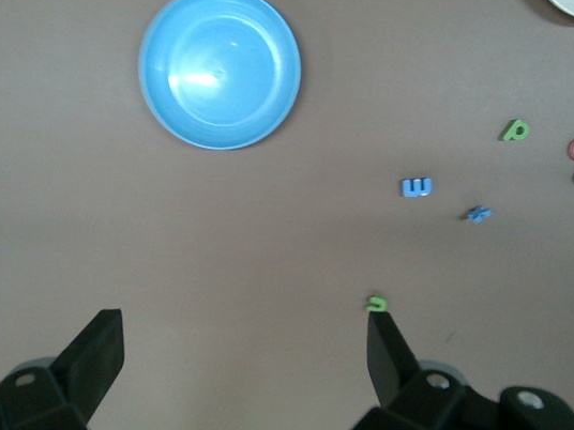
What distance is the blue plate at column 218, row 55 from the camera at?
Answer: 21.0 in
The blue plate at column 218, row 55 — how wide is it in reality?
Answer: 8.0 in
